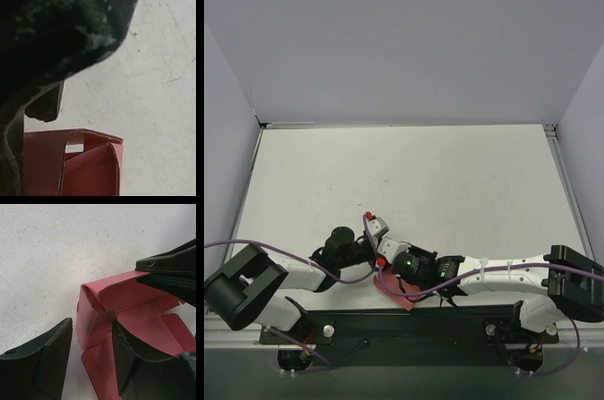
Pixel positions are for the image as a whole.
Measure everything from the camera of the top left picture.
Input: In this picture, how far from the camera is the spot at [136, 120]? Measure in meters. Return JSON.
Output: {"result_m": 0.249}
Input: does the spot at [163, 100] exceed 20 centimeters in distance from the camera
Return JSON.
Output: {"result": true}
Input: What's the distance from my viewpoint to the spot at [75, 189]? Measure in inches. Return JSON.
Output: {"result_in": 6.0}
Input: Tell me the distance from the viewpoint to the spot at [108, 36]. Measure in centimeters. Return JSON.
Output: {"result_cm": 6.6}
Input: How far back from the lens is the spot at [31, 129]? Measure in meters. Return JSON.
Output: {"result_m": 0.212}
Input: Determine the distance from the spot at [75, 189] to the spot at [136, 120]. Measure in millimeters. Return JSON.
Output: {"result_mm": 104}
